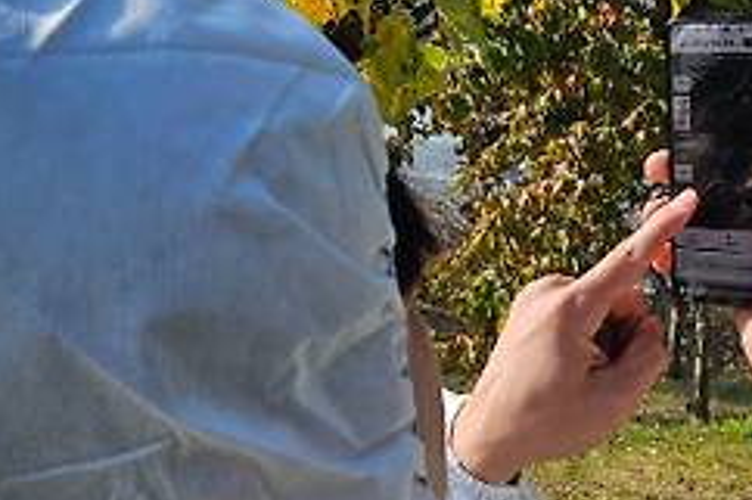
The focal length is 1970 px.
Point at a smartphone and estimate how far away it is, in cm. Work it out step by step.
Location: (731, 153)
Opposite edges: (728, 20), (734, 302)
Size in pixels = sqrt((734 - 728)^2 + (302 - 20)^2) = 282 px
True size ≈ 15.5 cm
Distance = focal length * true size / size in pixels = 1970 * 15.5 / 282 = 108.3 cm
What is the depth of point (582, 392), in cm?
108.1
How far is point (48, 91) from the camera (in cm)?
68.9
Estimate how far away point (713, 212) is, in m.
1.074
